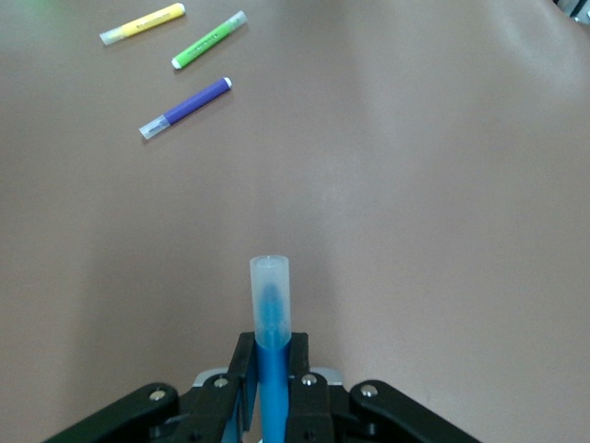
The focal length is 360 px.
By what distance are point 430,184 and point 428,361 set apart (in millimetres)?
180

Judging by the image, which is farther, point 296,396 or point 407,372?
point 407,372

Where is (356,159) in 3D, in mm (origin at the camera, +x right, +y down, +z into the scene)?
(67, -72, 404)

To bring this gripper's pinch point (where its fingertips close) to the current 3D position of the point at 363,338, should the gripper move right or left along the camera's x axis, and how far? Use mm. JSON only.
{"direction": "right", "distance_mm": 71}

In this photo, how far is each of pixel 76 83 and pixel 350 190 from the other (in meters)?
0.423

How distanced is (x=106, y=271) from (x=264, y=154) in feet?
0.700

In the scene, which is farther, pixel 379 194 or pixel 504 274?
pixel 379 194

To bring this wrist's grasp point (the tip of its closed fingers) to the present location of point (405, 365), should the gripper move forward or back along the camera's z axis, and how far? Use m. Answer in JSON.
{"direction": "forward", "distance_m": 0.144}

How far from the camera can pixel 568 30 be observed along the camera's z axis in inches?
17.97

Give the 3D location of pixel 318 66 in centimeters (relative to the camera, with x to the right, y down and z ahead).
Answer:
(2.8, -20.7, 47.2)

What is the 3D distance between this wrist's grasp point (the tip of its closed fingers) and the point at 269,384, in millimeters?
20

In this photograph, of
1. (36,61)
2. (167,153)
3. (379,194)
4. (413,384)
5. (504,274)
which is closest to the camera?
(413,384)

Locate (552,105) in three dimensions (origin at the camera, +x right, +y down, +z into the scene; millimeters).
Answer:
(296, -136, 410)

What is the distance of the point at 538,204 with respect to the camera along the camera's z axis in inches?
14.18

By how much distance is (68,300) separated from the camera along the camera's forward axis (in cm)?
36.3

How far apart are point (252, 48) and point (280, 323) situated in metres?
0.461

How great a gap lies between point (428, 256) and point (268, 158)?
0.205 meters

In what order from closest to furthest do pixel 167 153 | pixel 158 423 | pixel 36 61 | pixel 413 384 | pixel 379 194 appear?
pixel 158 423
pixel 413 384
pixel 379 194
pixel 167 153
pixel 36 61

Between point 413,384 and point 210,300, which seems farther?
point 210,300

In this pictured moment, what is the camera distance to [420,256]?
349mm

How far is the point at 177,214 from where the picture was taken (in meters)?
0.394

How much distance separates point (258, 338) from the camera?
0.145 metres

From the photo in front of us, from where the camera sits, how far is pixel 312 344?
0.323 metres

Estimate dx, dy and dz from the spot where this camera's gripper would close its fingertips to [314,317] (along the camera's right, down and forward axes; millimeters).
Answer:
(27, 29, 169)

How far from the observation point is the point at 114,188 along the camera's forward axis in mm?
418

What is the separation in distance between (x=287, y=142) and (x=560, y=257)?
0.304m

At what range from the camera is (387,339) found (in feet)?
1.047
